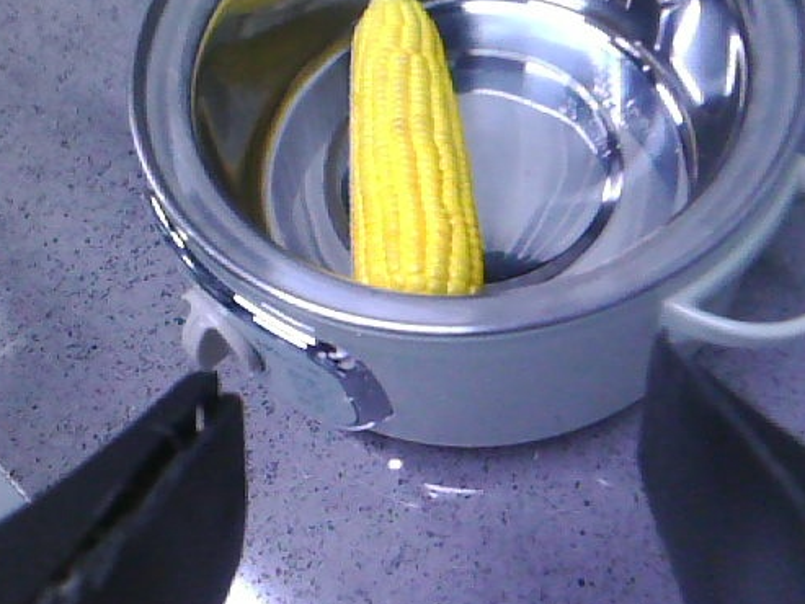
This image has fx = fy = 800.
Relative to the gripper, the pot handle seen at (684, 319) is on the right.
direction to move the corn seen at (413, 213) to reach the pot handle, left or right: right
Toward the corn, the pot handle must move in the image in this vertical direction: up.
